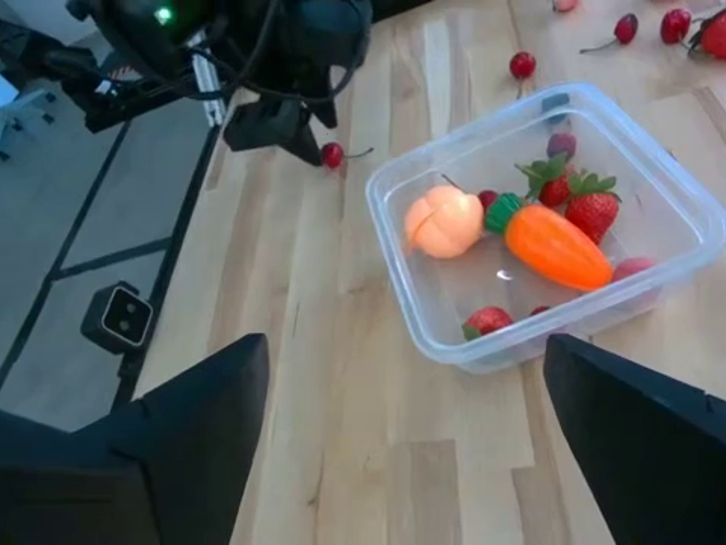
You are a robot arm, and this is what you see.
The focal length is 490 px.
* **the orange carrot at (557,246) to the round peach-orange fruit at (445,221) straight line:** 3.0 inches.
* **the round peach-orange fruit at (445,221) or the spot at (269,330) farther away:** The spot at (269,330).
* **the spot at (560,317)/the orange carrot at (557,246) closer to camera:** The spot at (560,317).
* **camera range gap the spot at (437,203) over the spot at (413,521):** 2.5 inches.
* **3D distance between the spot at (560,317) and the spot at (269,330):** 9.4 inches.
* **the spot at (534,40) depth estimate:** 19.1 inches.
